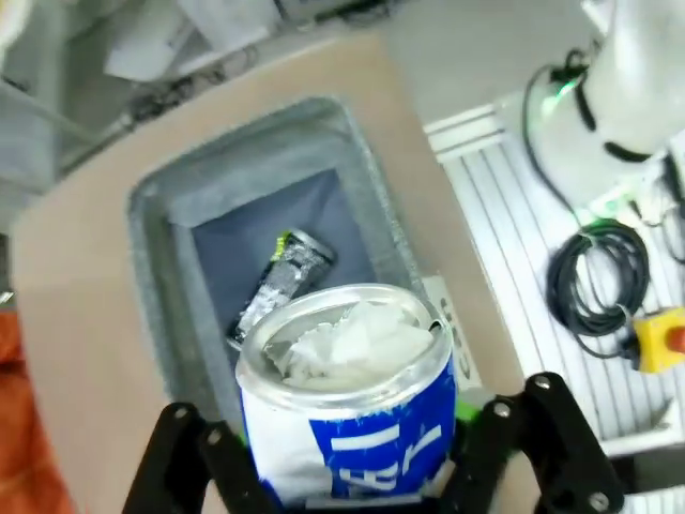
* **held can (x, y):** (348, 375)
* **depth reading for the surface at (658, 352):** 368 millimetres
* **estimated depth of the dark can:** 315 millimetres
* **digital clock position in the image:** not in the image
* **basket (x, y):** (158, 241)
